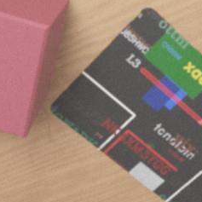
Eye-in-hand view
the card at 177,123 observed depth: 17.3 cm
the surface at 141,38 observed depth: 16.0 cm
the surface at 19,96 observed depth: 13.7 cm
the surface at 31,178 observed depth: 19.1 cm
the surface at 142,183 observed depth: 18.6 cm
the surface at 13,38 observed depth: 13.0 cm
